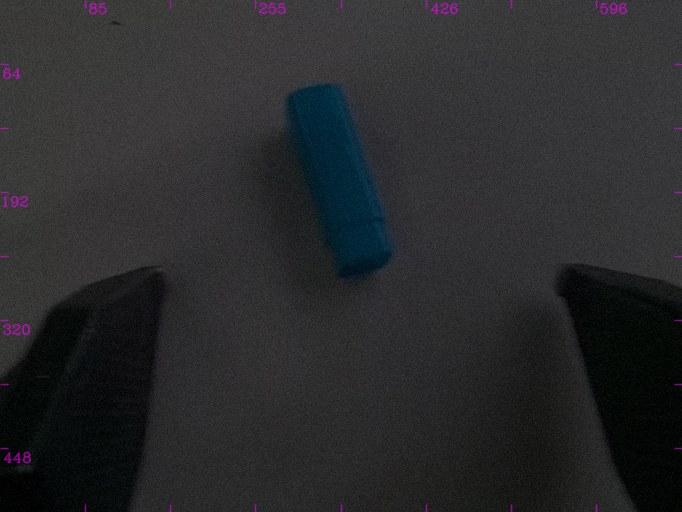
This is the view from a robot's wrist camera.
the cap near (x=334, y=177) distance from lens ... 108 millimeters
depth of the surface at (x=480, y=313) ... 108 millimeters
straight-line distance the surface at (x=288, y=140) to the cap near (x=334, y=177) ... 16 millimeters
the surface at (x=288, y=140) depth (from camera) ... 118 millimeters
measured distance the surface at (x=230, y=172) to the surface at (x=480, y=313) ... 50 millimeters
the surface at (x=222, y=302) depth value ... 104 millimeters
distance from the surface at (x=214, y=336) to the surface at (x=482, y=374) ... 43 millimeters
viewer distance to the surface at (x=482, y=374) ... 104 millimeters
